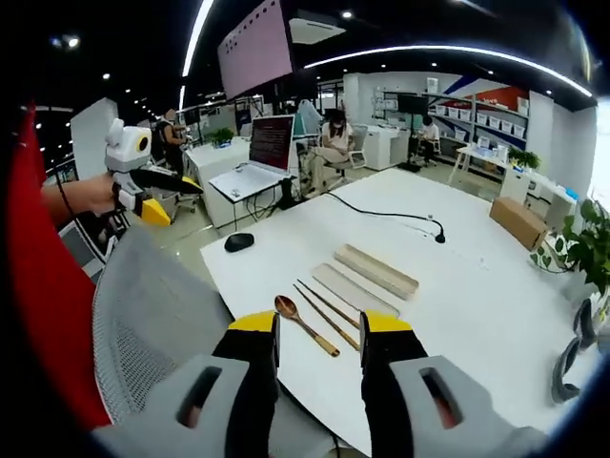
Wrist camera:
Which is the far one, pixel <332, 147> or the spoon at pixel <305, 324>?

pixel <332, 147>

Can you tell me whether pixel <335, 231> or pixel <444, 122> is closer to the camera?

pixel <335, 231>

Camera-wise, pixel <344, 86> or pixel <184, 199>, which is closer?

pixel <184, 199>

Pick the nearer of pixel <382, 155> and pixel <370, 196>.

pixel <370, 196>

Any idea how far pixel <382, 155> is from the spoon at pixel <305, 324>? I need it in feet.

13.4

